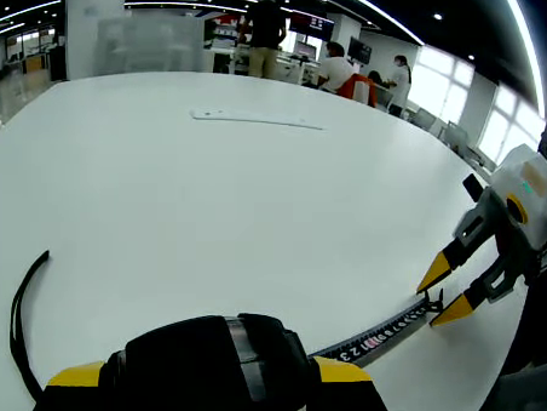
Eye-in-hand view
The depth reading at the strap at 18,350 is 3.3 inches.
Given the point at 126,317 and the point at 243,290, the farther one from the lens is the point at 243,290.
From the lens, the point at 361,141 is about 21.0 inches away.
